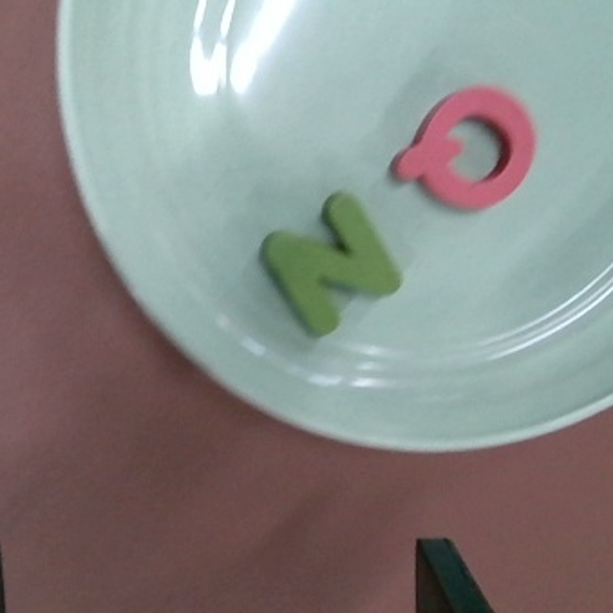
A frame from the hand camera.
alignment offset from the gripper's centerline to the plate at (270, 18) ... Right by 1.5 centimeters, up by 13.0 centimeters.
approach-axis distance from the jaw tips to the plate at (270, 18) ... 3.7 centimeters.
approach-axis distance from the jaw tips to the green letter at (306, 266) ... 3.7 centimeters.
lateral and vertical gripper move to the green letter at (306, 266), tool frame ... Right by 2.5 centimeters, up by 6.4 centimeters.
